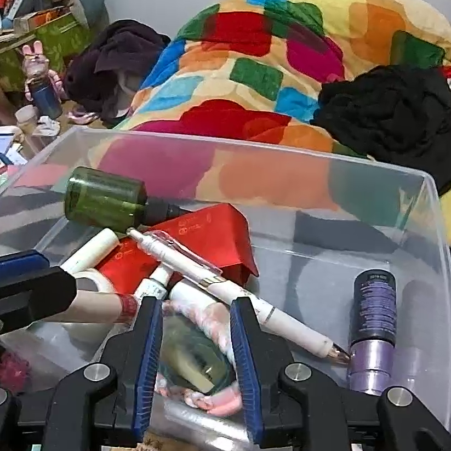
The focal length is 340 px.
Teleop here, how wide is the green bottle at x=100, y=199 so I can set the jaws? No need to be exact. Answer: 4 centimeters
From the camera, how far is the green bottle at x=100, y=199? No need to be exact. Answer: 23 centimeters
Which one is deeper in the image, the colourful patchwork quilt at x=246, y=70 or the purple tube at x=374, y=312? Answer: the colourful patchwork quilt
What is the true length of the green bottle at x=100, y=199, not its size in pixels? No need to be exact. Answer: 8 centimeters
